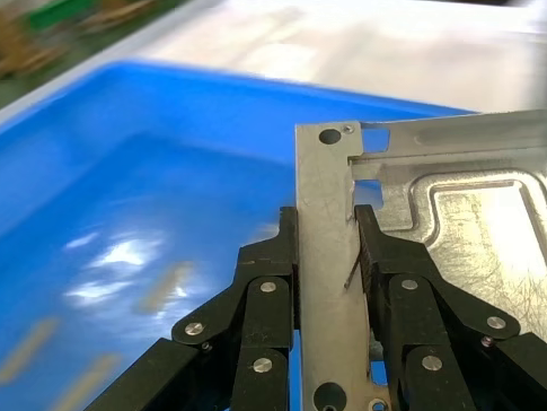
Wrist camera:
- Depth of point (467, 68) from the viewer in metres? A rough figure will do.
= 0.53
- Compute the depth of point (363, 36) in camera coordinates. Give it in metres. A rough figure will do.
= 0.66
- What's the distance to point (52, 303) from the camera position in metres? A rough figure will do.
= 0.36
